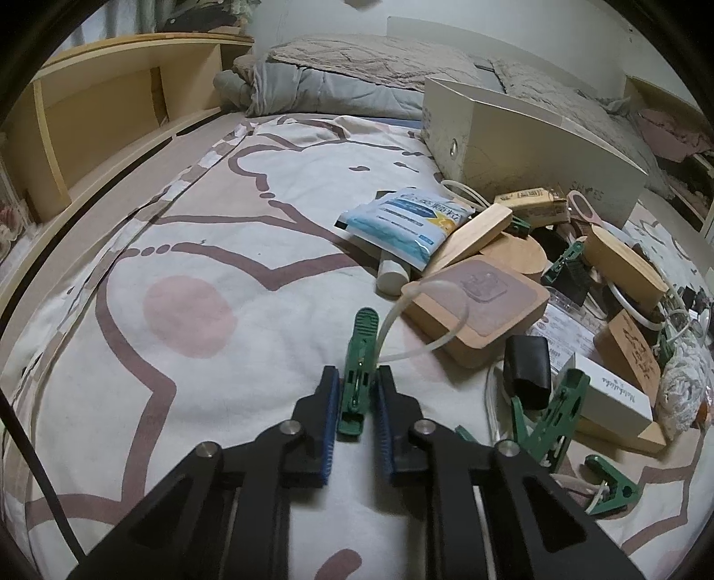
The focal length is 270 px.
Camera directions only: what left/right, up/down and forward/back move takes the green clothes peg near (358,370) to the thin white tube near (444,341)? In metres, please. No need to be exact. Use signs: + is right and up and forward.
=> 0.04, 0.01, 0.01
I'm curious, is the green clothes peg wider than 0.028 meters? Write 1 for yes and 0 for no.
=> 0
